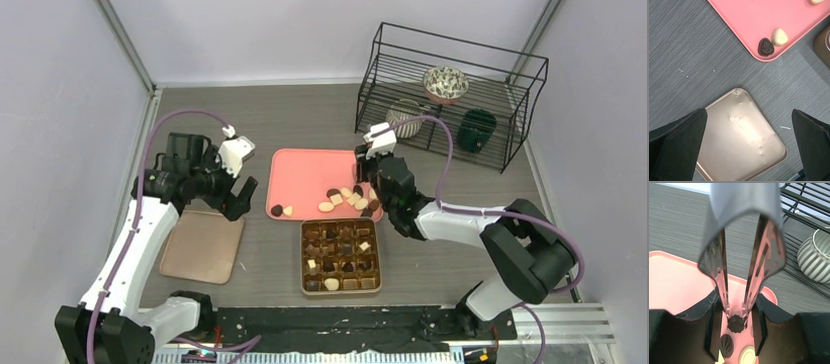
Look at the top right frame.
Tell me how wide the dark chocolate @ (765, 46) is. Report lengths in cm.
2.8 cm
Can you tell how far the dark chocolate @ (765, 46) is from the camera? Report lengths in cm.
27.2 cm
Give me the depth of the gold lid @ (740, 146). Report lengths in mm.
325 mm
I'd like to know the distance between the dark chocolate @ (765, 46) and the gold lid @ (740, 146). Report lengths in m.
0.211 m
